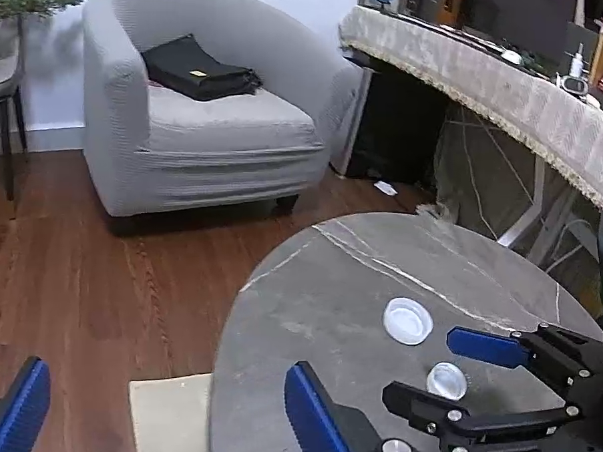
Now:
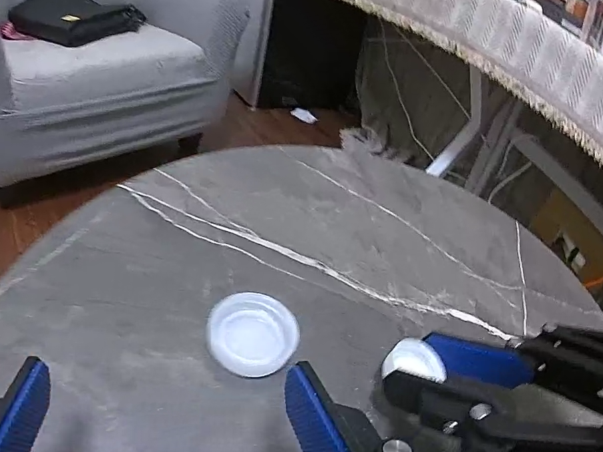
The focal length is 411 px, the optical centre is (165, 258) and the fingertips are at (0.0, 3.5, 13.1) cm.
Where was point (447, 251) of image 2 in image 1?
[511, 296]
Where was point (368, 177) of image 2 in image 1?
[460, 240]
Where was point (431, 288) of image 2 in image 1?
[498, 315]
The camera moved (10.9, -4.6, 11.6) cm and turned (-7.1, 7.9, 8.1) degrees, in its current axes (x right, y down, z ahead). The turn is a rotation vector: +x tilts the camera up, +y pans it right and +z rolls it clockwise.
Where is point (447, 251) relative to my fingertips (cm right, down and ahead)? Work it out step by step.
Match in image 1: (511, 296)
Lens distortion: too large to triangulate
Estimated depth ≈ 23.4 cm
Right of the camera ≈ 19.4 cm
Down from the camera ≈ -0.5 cm
Offset = (right, down, depth) − fingertips = (19.4, -0.5, 23.4) − (0.0, 3.5, 13.1) = (19.4, -4.0, 10.3) cm
Between the fingers? no
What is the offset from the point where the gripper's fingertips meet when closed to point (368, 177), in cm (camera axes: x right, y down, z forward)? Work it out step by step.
Match in image 1: (460, 240)
Lens distortion: too large to triangulate
Estimated depth ≈ 28.6 cm
Right of the camera ≈ 15.8 cm
Down from the camera ≈ -6.3 cm
Offset = (right, down, depth) − fingertips = (15.8, -6.3, 28.6) − (0.0, 3.5, 13.1) = (15.8, -9.8, 15.5) cm
Between the fingers? no
